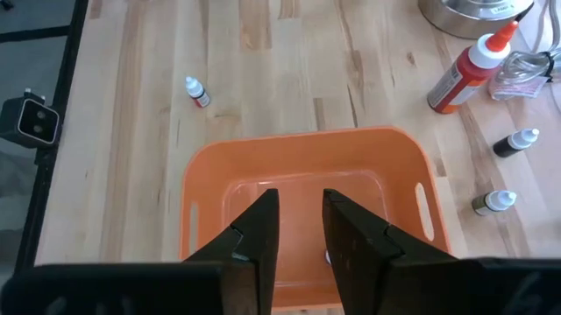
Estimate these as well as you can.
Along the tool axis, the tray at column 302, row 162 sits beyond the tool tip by 17.2 cm.
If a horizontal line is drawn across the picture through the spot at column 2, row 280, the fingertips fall above it.
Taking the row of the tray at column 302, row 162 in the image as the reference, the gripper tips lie below it.
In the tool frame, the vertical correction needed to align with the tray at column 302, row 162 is 5.1 cm down.
